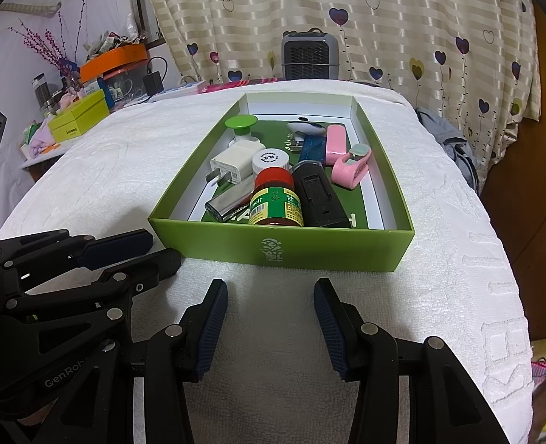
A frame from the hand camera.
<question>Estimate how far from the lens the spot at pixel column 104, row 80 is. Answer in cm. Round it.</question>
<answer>60</answer>
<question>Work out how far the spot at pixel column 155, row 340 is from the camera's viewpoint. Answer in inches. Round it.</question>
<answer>3</answer>
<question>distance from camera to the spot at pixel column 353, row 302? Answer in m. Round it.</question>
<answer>0.12</answer>
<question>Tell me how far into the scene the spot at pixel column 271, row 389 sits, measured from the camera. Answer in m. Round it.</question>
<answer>0.09</answer>
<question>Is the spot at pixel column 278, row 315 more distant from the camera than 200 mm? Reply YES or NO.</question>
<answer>NO</answer>
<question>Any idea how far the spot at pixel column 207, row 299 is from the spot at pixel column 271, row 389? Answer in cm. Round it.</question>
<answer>5</answer>
